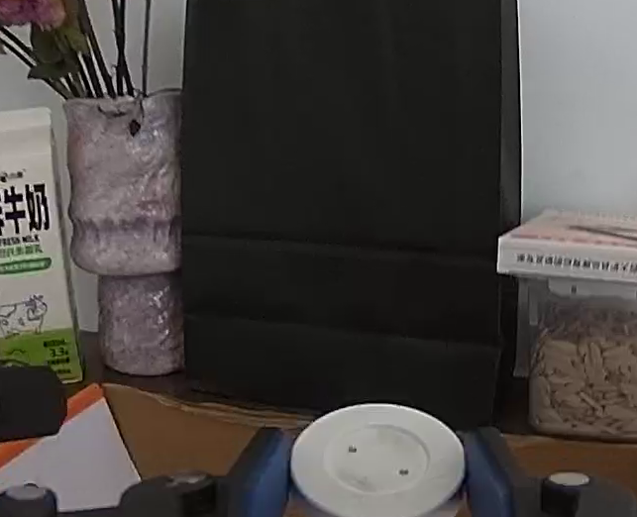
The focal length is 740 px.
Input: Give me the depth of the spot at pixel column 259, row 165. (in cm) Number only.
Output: 54.7
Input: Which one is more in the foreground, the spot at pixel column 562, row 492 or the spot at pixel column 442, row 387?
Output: spot at pixel column 562, row 492
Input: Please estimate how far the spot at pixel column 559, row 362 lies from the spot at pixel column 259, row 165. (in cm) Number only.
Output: 25.9
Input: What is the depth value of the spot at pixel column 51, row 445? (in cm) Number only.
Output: 37.3
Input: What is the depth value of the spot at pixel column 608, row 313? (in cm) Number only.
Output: 46.7
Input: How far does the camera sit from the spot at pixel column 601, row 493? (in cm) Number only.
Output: 9.0
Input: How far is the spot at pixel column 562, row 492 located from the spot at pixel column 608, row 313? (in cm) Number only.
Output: 40.5
